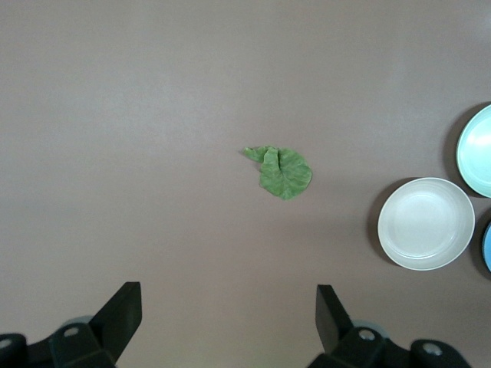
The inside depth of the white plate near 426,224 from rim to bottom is 1.5 centimetres.
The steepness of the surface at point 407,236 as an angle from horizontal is 1 deg.
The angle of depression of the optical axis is 83 deg.
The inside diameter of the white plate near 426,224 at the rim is 18.4 centimetres.
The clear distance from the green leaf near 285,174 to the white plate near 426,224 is 16.0 centimetres.
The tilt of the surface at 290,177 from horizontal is 4 deg.
